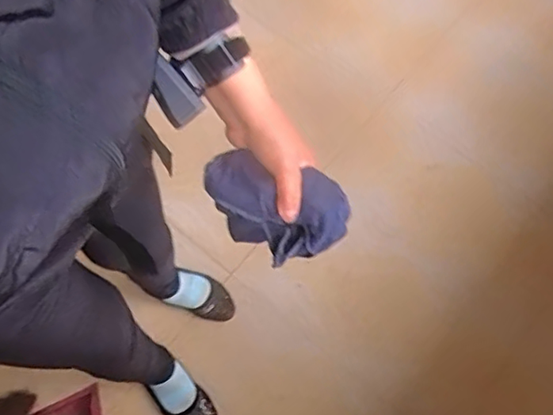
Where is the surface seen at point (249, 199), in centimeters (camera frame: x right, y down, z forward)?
(-2.6, -0.7, 55.0)

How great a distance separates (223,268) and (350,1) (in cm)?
99.6

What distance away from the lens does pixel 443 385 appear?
1307 mm

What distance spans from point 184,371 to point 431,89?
3.552 feet

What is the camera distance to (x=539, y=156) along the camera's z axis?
1.551m

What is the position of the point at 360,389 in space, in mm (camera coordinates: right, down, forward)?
(189, 407, 1271)

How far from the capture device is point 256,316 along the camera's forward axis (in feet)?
4.377

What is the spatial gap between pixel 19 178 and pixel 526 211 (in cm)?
141.2

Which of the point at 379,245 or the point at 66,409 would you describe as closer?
the point at 66,409

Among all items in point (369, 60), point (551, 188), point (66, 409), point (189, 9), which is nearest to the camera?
point (189, 9)

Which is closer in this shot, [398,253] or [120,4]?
[120,4]

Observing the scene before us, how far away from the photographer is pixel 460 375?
132.4 cm

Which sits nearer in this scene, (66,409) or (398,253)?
(66,409)

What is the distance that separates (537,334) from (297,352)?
0.582 metres

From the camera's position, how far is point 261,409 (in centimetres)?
128.0

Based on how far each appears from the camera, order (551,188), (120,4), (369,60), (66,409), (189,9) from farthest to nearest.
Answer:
(369,60) → (551,188) → (66,409) → (189,9) → (120,4)

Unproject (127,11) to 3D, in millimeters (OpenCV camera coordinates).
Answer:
(-81, -107, 310)

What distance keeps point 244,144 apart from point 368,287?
2.922ft

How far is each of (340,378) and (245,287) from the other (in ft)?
0.983

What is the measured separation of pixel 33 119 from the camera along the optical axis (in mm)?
282

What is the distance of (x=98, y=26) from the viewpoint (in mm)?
300

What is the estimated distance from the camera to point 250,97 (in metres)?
0.522

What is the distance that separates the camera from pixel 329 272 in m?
1.354
